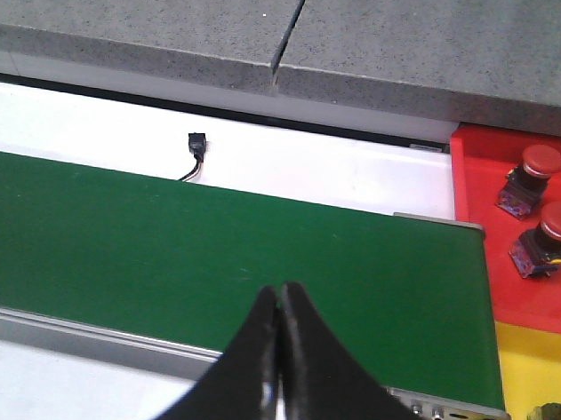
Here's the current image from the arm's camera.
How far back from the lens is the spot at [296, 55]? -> 49.7 centimeters.
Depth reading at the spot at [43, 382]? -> 35.4 centimeters.
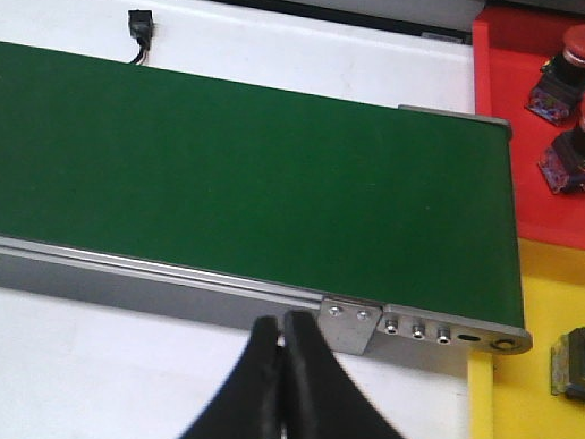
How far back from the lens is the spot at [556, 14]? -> 48.9 centimeters.
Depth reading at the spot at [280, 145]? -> 35.7 centimeters.
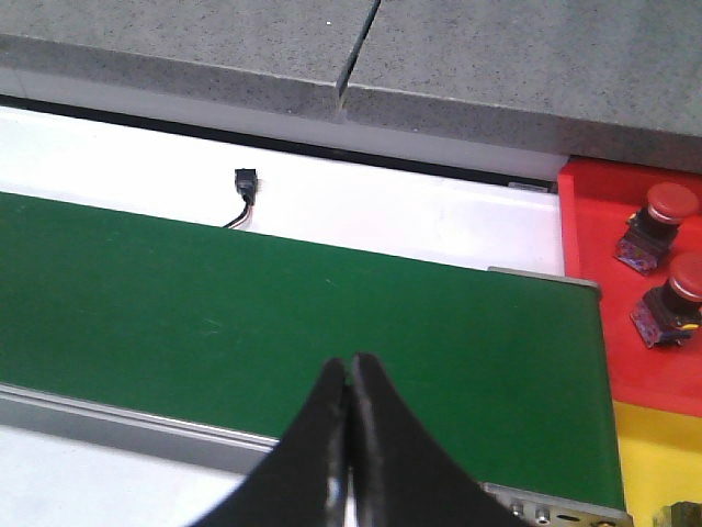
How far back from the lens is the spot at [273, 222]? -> 50.4 centimeters.
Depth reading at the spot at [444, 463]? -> 7.4 centimeters.
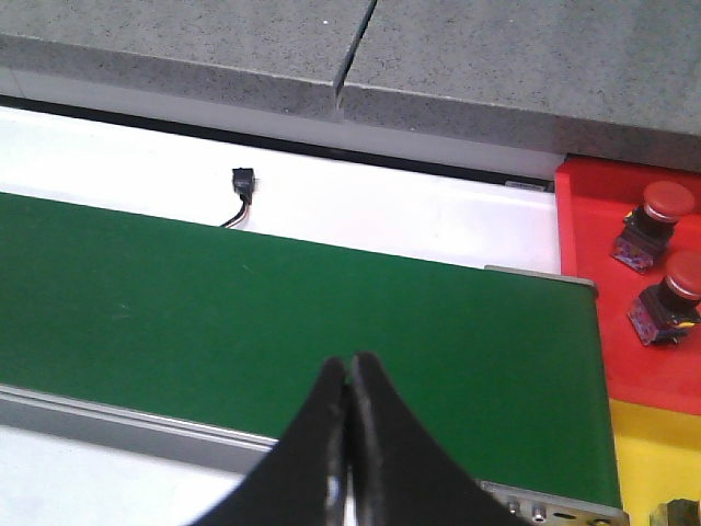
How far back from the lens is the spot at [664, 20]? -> 58.2 centimeters.
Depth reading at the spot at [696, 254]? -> 38.5 centimeters.
